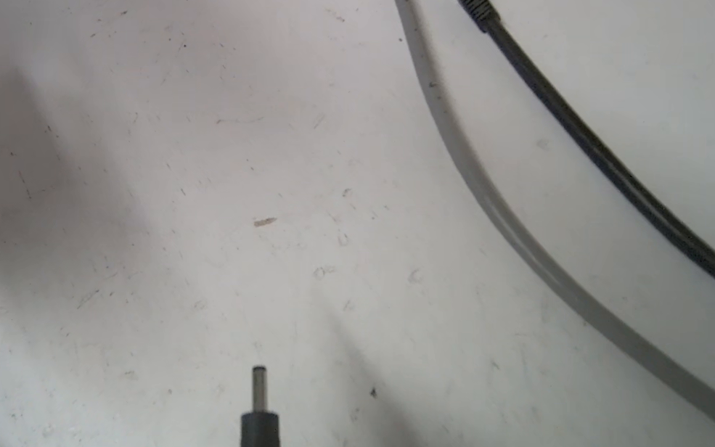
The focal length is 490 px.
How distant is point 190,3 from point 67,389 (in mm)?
181

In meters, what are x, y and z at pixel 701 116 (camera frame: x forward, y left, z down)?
(0.205, -0.121, -0.037)

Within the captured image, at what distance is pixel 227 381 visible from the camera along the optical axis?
153 mm

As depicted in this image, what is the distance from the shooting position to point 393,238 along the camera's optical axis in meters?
0.178

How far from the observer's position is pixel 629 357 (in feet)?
0.534

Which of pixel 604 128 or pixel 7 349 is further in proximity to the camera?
pixel 604 128

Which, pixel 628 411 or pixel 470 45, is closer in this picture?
pixel 628 411

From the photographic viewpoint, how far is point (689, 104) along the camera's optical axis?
20.8 centimetres

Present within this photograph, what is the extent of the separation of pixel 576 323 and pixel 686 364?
29 mm

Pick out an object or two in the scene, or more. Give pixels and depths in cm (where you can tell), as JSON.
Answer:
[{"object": "table", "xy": [247, 88], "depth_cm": 21.0}, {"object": "barrel plug", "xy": [260, 427], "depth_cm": 9.8}, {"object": "black cable", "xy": [472, 1]}]

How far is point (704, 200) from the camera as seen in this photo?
7.43 inches

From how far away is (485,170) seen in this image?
0.192 m

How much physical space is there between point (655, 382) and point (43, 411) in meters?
0.186

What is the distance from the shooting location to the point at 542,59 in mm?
219

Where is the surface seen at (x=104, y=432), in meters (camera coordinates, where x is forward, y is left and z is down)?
(0.143, 0.080, 0.062)

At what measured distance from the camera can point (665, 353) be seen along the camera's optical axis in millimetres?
164

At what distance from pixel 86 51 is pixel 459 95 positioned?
0.578ft

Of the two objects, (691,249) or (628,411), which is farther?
(691,249)
